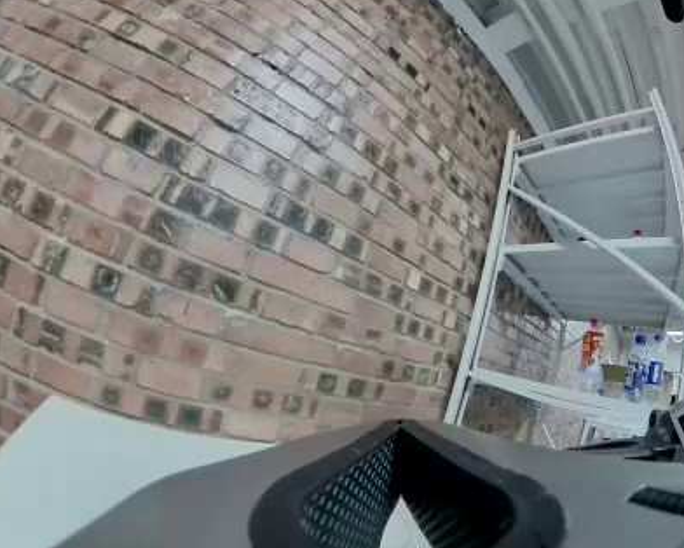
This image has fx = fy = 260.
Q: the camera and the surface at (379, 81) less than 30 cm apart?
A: No.
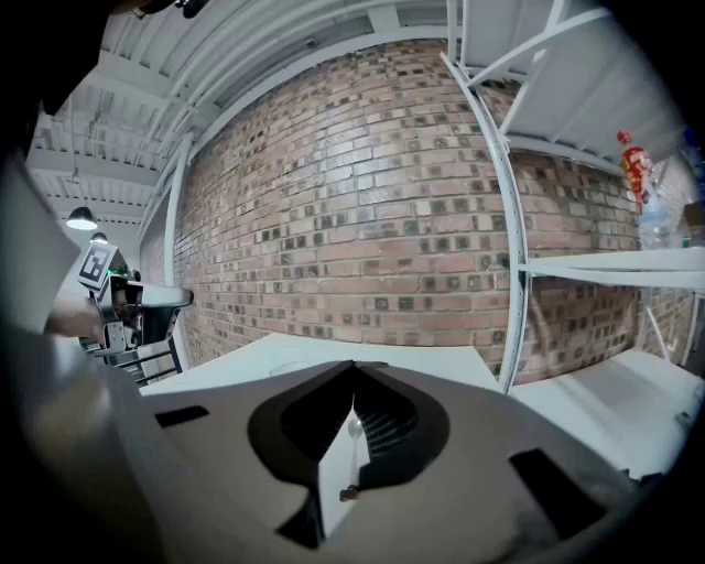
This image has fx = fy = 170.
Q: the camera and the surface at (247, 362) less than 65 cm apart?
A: Yes.
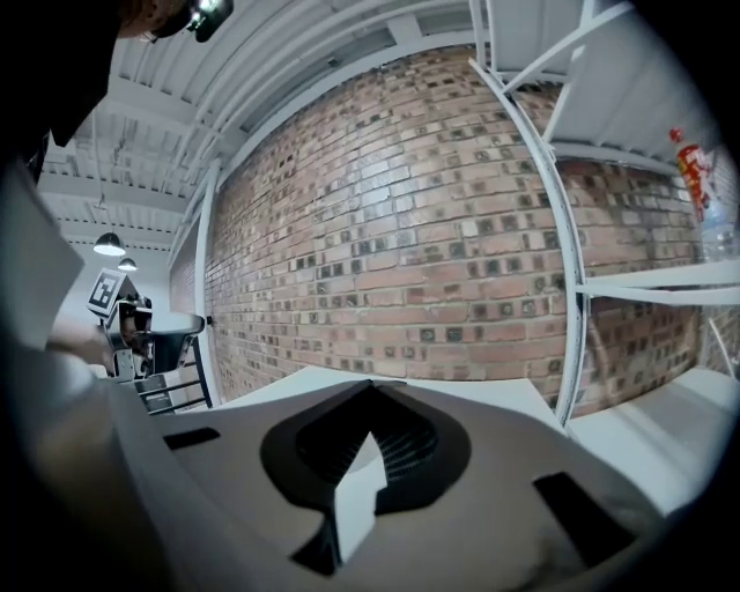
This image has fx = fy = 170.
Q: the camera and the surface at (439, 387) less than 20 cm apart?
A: No.
